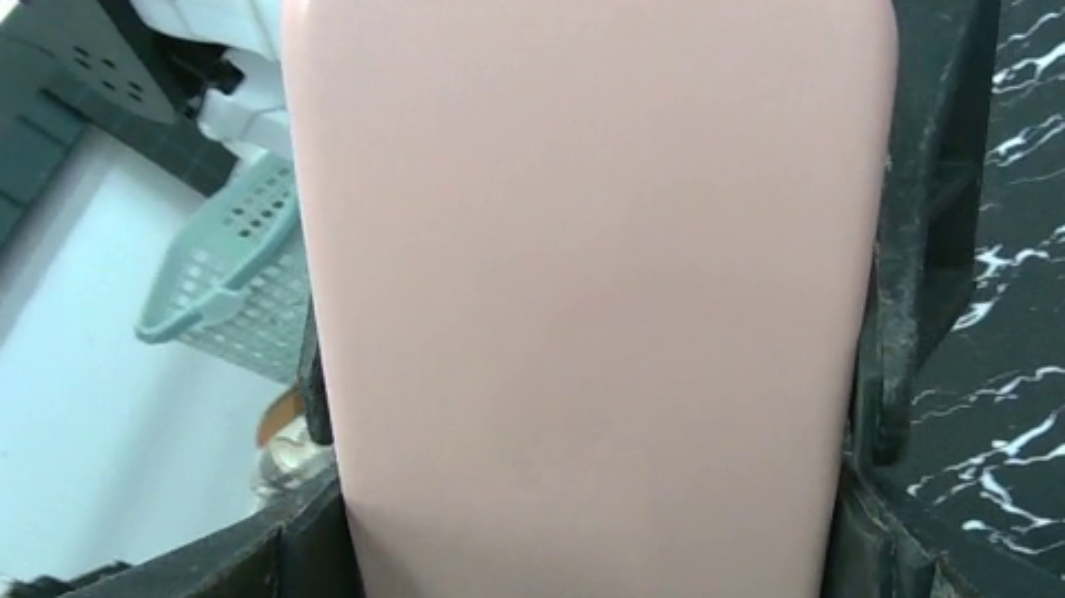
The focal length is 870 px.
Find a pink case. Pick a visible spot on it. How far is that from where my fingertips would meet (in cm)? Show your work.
Where the fingertips would meet: pixel (602, 467), depth ≈ 14.9 cm
Pink case: pixel (592, 127), depth ≈ 9.4 cm
Ahead = object depth − fingertip depth = 9.4 − 14.9 = -5.5 cm
Right of the fingertips ≈ 0.2 cm
Down from the fingertips ≈ -4.3 cm
Total distance = √(ahead² + right² + down²) = √((-5.5)² + 0.2² + (-4.3)²) = 7.0 cm
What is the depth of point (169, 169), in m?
2.425
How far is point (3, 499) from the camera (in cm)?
193.7
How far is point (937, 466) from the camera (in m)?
0.451
